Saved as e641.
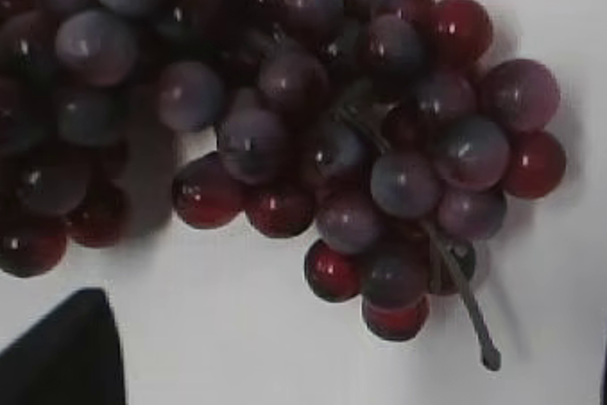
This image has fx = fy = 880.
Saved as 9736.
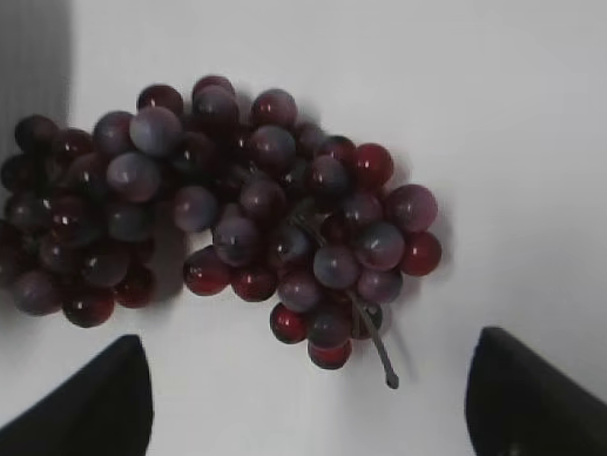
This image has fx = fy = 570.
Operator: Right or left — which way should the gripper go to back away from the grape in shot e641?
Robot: left
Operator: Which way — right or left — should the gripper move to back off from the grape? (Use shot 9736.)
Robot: left
